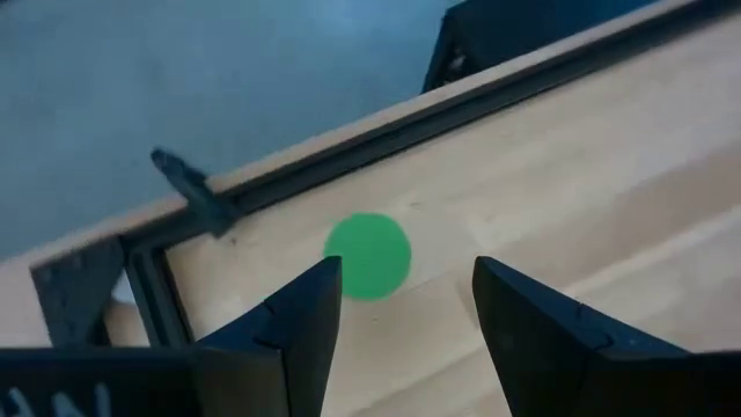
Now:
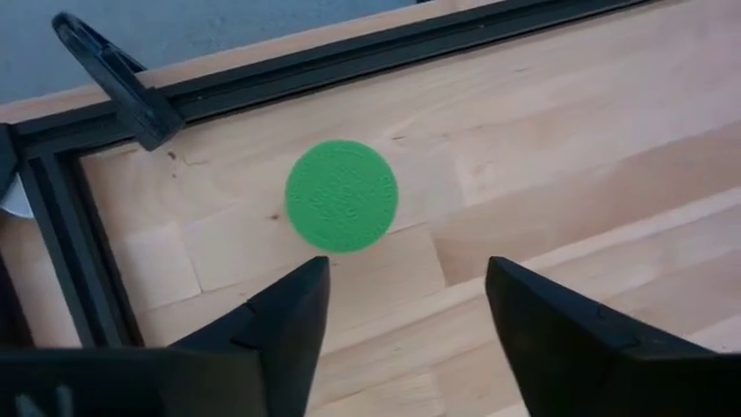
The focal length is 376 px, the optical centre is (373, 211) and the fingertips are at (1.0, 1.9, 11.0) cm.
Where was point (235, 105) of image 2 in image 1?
[281, 196]
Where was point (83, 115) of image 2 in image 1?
[170, 217]
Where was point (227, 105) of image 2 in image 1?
[275, 196]
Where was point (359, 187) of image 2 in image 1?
[380, 247]
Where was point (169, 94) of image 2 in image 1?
[231, 194]
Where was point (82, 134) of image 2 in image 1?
[169, 233]
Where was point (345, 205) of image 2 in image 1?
[370, 263]
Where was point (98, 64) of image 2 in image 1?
[180, 179]
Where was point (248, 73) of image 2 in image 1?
[288, 170]
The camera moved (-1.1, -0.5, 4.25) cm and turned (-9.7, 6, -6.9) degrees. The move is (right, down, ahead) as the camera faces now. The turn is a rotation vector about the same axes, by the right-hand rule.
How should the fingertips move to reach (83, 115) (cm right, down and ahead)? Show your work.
Same point in image 1: (170, 217)
Lens distortion: small
With the camera's turn undone = (170, 217) rotated by (9.7, -6, 6.9) degrees = (116, 122)
Parallax in x = 116 - 83 = 33 px
Pixels from centre = 116 - 373 = -257 px
Depth = (focal length * move right - pixels from centre * move ahead) / parallax = (376 * (-1.1) - (-257) * 4.25) / 33 = (-413.6 - (-1092.25)) / 33 = 678.65 / 33 = 20.6 cm
Right of the camera: about -16.1 cm
Down from the camera: about -5.3 cm
From the fingertips = (right, down, depth) - fingertips = (-16.1, -5.3, 20.6) - (1.0, 1.9, 11.0) = (-17.1, -7.2, 9.6) cm
If I closed now, would that point be between the fingertips? no
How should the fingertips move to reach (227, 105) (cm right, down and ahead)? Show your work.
Same point in image 1: (275, 196)
Lens distortion: small
With the camera's turn undone = (275, 196) rotated by (9.7, -6, 6.9) degrees = (235, 115)
Parallax in y = 115 - 105 = 10 px
Pixels from centre = 115 - 211 = -96 px
Depth = (focal length * move down - pixels from centre * move ahead) / parallax = (376 * (-0.5) - (-96) * 4.25) / 10 = (-188 - (-408)) / 10 = 220 / 10 = 22.0 cm
Right of the camera = (x - centre x) * depth / focal length = (227 - 373) * 22.0 / 376 = -8.5 cm
Down from the camera = (y - centre y) * depth / focal length = (105 - 211) * 22.0 / 376 = -6.2 cm
From the fingertips = (right, down, depth) - fingertips = (-8.5, -6.2, 22.0) - (1.0, 1.9, 11.0) = (-9.5, -8.1, 11.0) cm
If I closed now, would that point be between the fingertips? no
